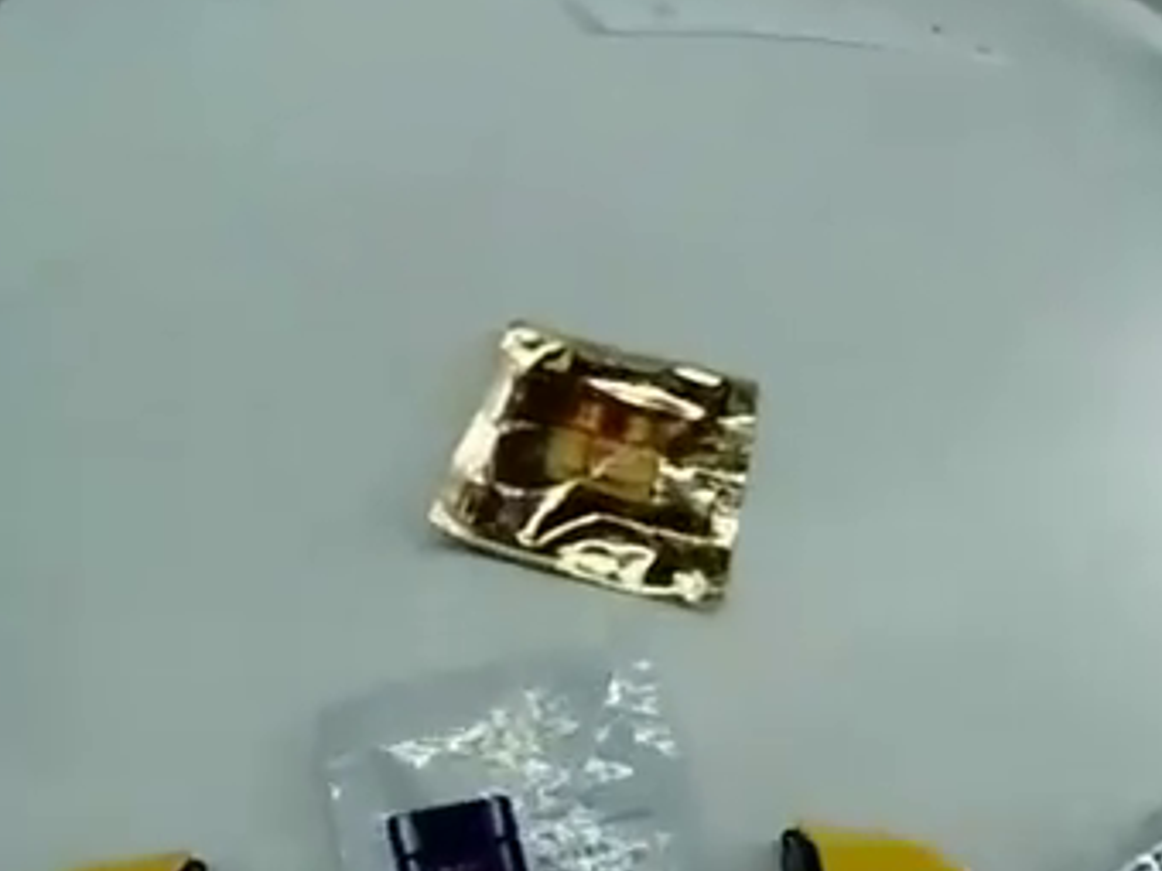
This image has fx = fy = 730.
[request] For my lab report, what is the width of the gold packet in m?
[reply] Roughly 0.063 m
